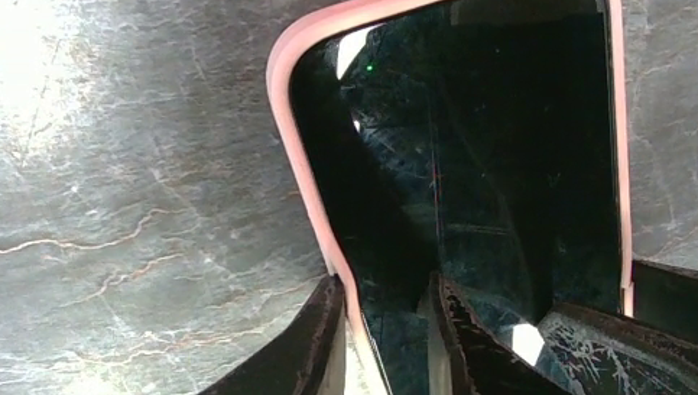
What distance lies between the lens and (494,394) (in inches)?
3.12

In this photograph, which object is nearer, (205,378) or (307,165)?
(307,165)

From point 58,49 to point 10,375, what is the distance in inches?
3.03

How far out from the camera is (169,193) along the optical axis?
13.6cm

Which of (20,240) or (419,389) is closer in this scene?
(20,240)

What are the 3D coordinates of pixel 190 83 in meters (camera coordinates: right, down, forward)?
(-0.031, -0.023, 0.127)

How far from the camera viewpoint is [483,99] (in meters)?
0.133

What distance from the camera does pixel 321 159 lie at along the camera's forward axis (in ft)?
0.434

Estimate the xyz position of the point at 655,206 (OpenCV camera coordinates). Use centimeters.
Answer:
(8.6, 0.2, 16.9)

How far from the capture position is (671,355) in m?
0.120

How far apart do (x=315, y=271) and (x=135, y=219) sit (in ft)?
0.141

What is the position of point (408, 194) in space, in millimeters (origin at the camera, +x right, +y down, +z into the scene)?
(13, -1, 139)

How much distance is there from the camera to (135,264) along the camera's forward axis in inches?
5.58

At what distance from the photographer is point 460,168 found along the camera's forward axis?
0.139 meters

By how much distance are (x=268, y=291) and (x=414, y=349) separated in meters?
0.039

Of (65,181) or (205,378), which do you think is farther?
(205,378)

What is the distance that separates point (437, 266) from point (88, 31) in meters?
0.088

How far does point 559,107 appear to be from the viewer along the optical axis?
0.137 meters

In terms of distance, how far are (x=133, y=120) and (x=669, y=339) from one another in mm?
120

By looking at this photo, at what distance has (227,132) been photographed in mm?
133

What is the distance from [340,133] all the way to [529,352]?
81 mm
